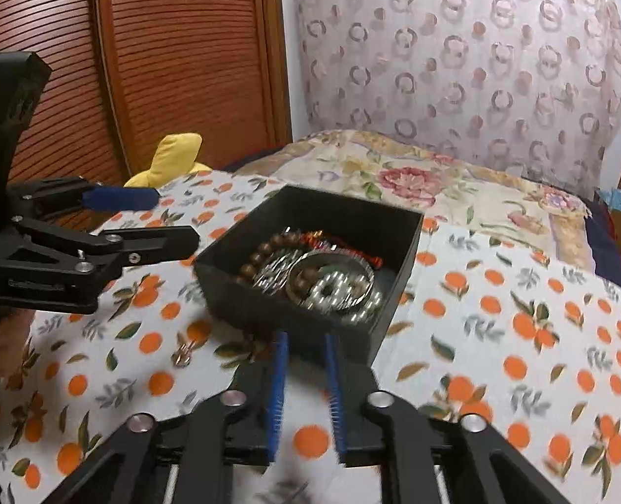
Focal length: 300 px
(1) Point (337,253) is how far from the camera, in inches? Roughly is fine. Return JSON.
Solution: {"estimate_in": 9}
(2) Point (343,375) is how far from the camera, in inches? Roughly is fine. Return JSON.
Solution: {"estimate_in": 4}
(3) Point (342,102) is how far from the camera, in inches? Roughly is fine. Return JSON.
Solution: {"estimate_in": 79}
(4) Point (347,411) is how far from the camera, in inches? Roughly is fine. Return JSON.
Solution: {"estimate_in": 3}
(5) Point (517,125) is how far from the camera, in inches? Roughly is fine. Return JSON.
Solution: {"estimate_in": 58}
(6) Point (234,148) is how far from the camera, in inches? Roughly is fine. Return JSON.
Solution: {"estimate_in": 46}
